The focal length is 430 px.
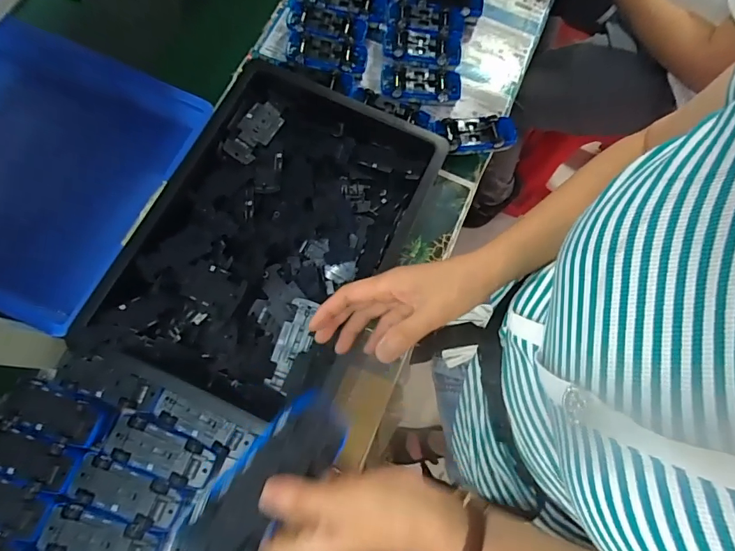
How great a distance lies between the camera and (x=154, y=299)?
540mm

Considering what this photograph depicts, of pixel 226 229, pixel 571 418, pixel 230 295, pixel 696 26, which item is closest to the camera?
pixel 571 418

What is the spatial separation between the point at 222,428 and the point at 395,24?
2.209 feet

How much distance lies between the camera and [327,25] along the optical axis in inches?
27.86

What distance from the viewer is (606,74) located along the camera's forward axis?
2.711 ft

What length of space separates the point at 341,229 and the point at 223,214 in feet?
0.518

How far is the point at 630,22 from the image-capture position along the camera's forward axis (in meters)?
0.825

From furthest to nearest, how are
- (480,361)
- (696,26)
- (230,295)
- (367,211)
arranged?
(696,26), (367,211), (230,295), (480,361)

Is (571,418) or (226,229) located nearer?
(571,418)

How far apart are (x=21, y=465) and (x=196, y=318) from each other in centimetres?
27.5

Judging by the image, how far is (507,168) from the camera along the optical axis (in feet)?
3.680

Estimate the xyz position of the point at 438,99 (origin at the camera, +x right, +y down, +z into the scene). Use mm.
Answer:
(115, -287, 697)

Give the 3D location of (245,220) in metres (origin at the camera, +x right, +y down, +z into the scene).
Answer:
(-0.163, -0.073, 0.569)

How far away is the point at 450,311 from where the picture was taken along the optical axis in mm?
324

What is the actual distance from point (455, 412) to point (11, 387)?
588 mm

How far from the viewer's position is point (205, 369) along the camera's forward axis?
51.2 centimetres

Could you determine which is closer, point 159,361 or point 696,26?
point 159,361

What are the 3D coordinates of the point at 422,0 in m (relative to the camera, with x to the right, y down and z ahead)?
(0.094, -0.466, 0.724)

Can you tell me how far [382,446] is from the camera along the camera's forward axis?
48.06 inches

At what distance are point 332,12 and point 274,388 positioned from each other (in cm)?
61.0

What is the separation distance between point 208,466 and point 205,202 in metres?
0.333

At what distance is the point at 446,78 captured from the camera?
70.4 centimetres

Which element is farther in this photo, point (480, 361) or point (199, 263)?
point (199, 263)
